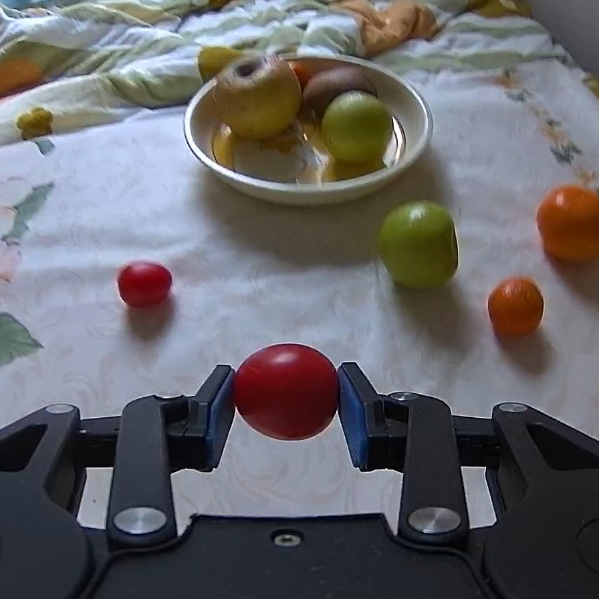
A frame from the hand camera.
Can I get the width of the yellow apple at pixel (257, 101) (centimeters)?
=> Approximately 6.7 cm.
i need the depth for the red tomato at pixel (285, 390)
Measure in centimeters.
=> Approximately 13.4 cm.
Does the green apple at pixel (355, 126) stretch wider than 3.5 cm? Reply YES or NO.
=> YES.
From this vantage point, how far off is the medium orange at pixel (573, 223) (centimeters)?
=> Approximately 29.6 cm.
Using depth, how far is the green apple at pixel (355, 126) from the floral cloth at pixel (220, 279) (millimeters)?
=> Approximately 146 mm.
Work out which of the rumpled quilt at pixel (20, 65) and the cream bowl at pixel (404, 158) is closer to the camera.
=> The cream bowl.
